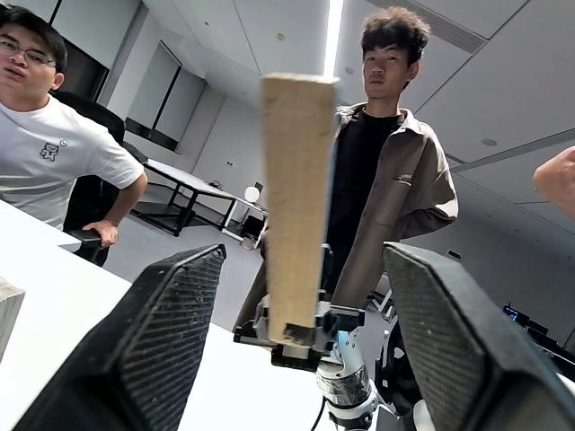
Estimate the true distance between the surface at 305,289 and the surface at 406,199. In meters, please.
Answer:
I'd say 0.836 m.
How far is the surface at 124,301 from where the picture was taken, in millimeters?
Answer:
Roughly 64 mm.
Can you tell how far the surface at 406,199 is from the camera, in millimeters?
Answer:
The camera is 878 mm from the surface at 406,199.
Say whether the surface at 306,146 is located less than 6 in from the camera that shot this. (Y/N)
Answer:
Y
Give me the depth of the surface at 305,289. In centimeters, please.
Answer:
Looks like 13.1 cm.
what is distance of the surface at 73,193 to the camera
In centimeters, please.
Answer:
Its depth is about 121.0 cm.
